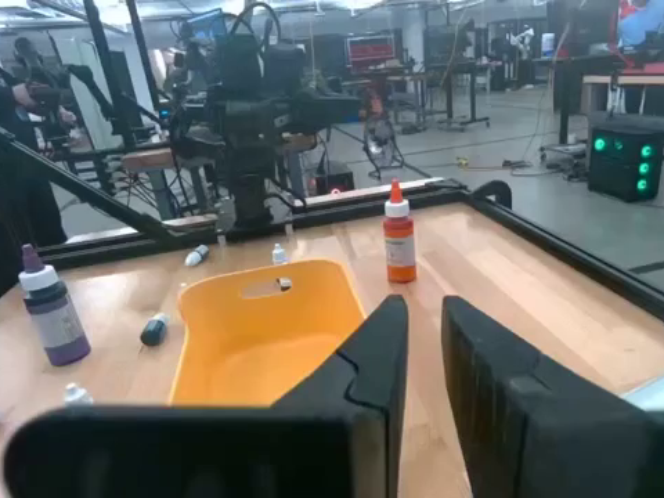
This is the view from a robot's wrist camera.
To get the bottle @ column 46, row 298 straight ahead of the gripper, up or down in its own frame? down
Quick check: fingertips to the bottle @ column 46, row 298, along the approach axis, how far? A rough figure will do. 11 in
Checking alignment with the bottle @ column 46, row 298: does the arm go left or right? left
